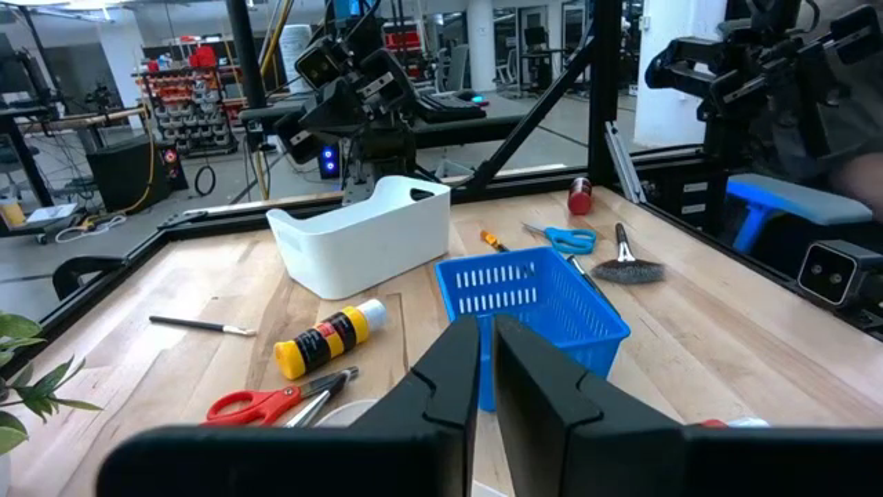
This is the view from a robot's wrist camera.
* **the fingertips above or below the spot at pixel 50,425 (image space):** Above.
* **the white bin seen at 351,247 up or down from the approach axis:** Down.
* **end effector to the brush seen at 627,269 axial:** 0.338m.
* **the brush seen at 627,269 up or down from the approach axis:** Down.
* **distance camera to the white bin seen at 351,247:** 0.474m.
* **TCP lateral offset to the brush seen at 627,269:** 0.179m to the right.
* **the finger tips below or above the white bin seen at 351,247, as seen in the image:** Below.
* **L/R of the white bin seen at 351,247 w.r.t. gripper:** Left.
